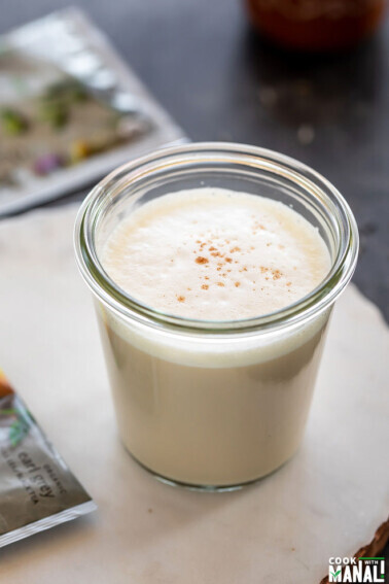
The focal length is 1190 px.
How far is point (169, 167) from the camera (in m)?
0.411
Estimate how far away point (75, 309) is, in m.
0.463
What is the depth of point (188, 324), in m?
0.343
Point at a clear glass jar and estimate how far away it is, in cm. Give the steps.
Position in the image: (214, 363)
Endpoints: (208, 486), (220, 143)
Size in the image = √((220 - 208)² + (486 - 143)²) = 343 px
Real size ≈ 10.9 cm
Distance from the camera = focal length × real size / size in the image = 1190 × 10.9 / 343 = 37.8 cm
